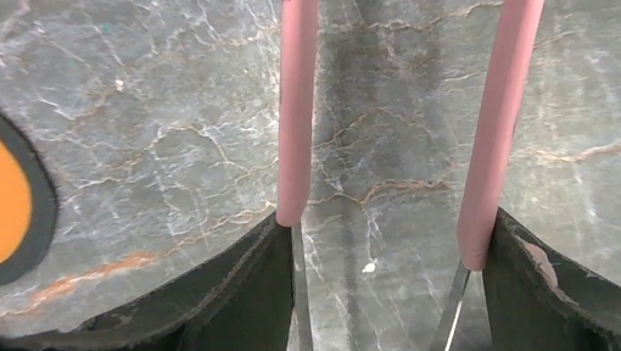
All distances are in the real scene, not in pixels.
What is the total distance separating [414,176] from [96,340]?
0.424 ft

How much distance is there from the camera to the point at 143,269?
0.208 m

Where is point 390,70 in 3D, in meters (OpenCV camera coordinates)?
(0.026, -0.034, 0.170)

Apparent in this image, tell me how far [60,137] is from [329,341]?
0.397ft

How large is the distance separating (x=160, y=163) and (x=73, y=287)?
0.062 metres

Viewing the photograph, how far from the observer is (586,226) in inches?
6.86

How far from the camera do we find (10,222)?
20.9 centimetres

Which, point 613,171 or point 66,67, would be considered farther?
point 66,67

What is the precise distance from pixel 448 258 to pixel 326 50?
0.280 ft

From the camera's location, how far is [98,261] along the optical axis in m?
0.210

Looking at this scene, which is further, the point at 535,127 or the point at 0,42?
the point at 0,42

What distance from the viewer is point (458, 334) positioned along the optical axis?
0.196 meters

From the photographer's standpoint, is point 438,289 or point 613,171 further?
point 438,289

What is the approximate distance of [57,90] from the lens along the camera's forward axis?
0.627 feet

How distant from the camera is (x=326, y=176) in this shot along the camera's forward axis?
18.5 cm

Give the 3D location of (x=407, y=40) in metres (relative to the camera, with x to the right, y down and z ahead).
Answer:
(0.031, -0.043, 0.166)

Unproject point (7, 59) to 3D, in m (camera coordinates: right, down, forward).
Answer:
(-0.099, -0.039, 0.191)

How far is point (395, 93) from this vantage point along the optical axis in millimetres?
172

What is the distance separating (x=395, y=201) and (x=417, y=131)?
0.027 metres

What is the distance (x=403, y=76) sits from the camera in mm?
169
